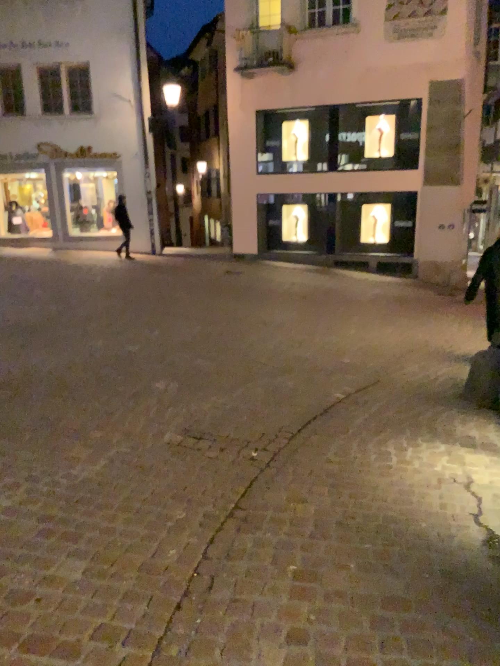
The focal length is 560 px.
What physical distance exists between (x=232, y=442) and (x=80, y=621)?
5.63ft

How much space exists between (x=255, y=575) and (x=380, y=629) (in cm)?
51

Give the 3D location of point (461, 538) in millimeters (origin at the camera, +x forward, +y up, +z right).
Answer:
(2361, -900, 896)

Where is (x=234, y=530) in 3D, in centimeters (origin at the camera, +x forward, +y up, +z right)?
(244, -89, -6)

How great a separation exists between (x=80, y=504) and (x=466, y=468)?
205cm

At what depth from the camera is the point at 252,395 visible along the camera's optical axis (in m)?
4.43

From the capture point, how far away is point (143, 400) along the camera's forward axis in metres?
4.12

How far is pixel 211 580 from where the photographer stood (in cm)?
209

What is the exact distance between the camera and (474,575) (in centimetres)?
210

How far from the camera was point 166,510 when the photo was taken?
2590mm

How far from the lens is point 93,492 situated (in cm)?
271

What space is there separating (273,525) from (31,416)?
198 centimetres

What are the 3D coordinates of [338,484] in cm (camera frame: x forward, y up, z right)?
(291, -83, 47)

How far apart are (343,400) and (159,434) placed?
1609 millimetres

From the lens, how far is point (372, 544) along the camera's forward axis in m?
2.32

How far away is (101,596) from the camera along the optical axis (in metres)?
1.97

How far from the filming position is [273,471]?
3.09m
